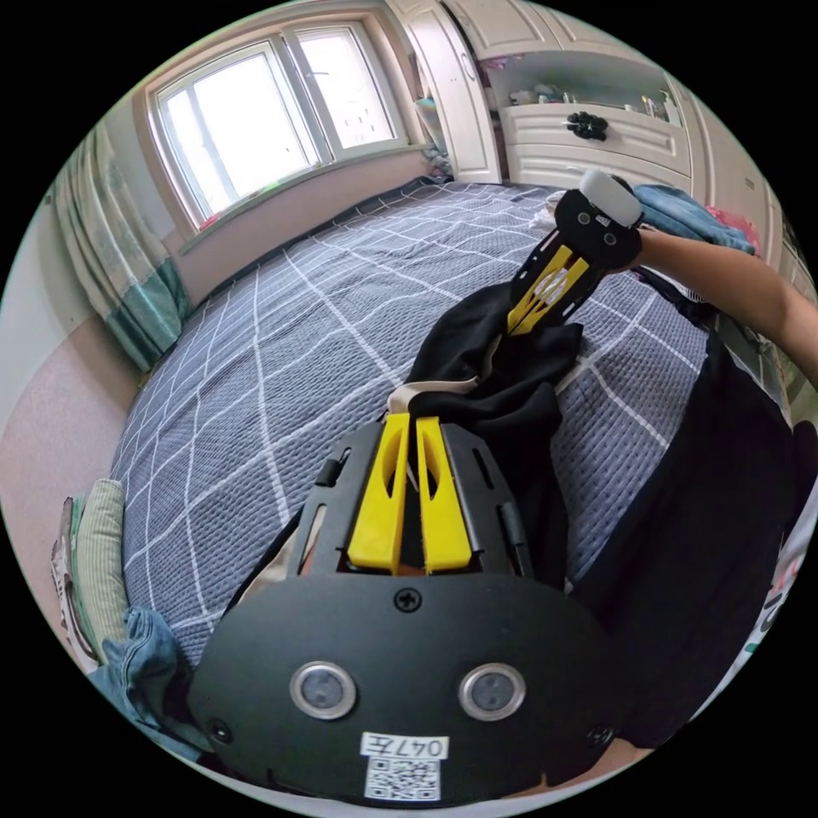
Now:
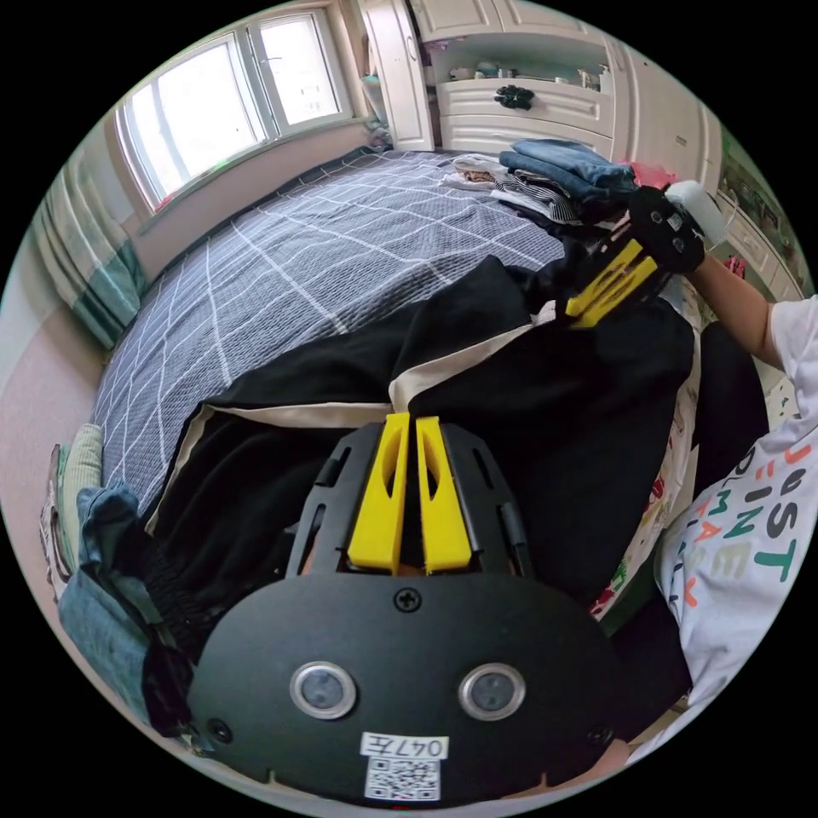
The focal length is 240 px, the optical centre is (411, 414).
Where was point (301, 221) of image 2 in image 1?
[369, 259]
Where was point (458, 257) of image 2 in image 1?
[616, 355]
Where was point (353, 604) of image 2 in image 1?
on the gripper
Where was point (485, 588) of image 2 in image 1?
on the gripper
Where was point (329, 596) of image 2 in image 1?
on the gripper
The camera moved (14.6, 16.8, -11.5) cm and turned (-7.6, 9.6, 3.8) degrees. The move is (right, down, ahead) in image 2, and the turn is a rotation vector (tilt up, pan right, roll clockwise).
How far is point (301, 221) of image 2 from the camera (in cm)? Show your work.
Match in image 1: (369, 259)
Lens distortion: too large to triangulate
Depth ≈ 66.8 cm
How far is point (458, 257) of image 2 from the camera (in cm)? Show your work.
Match in image 1: (616, 355)
Lens distortion: too large to triangulate
Depth ≈ 40.8 cm
